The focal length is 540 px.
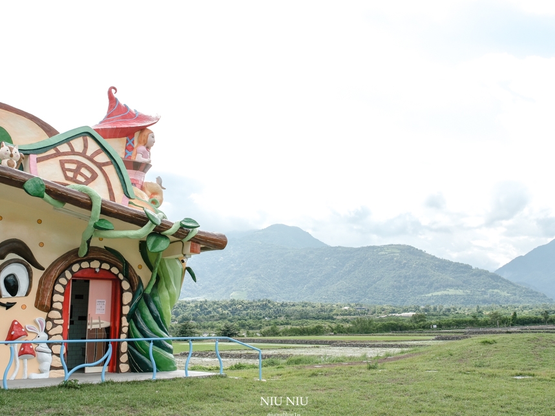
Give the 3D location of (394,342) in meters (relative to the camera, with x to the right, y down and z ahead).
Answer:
(8.25, 9.51, 38.01)

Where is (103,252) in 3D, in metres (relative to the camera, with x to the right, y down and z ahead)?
(-4.04, 1.03, 12.60)

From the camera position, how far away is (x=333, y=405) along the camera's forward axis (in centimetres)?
975

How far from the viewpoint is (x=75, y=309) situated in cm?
1344

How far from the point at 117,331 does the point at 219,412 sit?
16.3 ft

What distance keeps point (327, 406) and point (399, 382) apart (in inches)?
148

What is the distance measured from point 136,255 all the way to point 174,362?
2.91 m

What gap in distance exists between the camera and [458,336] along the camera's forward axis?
4057 cm

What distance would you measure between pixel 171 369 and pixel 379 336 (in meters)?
37.6

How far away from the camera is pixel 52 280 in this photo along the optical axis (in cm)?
1174

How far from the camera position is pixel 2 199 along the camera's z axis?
11174mm

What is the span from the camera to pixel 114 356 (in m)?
12.9

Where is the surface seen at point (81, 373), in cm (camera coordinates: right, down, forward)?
(-447, 378, 1238)

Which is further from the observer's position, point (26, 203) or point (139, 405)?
point (26, 203)

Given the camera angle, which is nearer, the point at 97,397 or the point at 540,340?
the point at 97,397

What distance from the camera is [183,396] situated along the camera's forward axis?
9825 millimetres

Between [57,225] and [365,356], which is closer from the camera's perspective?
[57,225]

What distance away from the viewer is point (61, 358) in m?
11.0

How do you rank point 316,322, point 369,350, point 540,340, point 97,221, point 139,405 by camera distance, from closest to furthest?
point 139,405
point 97,221
point 540,340
point 369,350
point 316,322

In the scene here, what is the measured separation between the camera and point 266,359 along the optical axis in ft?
81.7

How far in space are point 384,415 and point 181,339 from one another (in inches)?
197

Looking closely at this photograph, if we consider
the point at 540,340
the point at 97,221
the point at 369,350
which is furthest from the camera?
the point at 369,350

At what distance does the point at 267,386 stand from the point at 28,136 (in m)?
8.06
